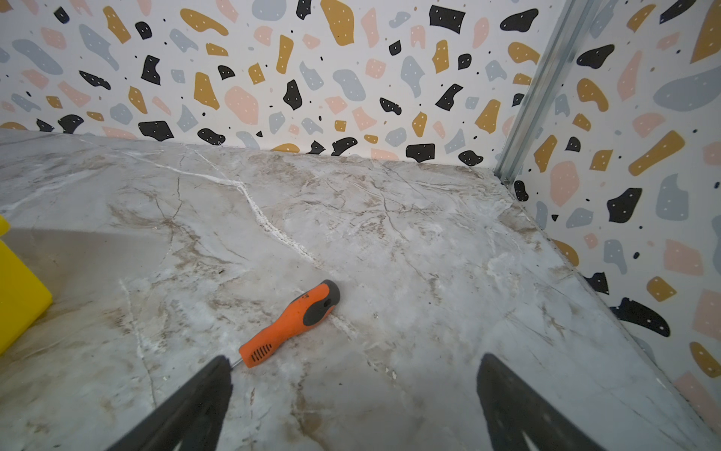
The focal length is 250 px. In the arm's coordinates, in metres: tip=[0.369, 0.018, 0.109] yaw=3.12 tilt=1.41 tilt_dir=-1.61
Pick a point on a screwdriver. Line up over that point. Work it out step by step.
Screwdriver: at (309, 309)
Going straight down, the gripper lands: below the picture
Gap right in the picture ≈ -0.033 m
Gap up in the picture ≈ 0.075 m
Picture right, in the arm's axes = (cos(yaw), sin(yaw)) = (cos(3.12), sin(3.12)) = (-1.000, 0.022)
Picture up, in the arm's axes = (-sin(yaw), cos(yaw)) = (-0.022, -1.000)
Move = gap right × picture right + gap up × picture up = -0.033 × (-1.000, 0.022) + 0.075 × (-0.022, -1.000) = (0.031, -0.076) m
New position = tip + move = (0.369, 0.018) + (0.031, -0.076) = (0.400, -0.058) m
Distance to move = √(0.031² + (-0.076)²) = 0.082 m
Already lined up (within 0.02 m)? 0.082 ≥ 0.02, so no
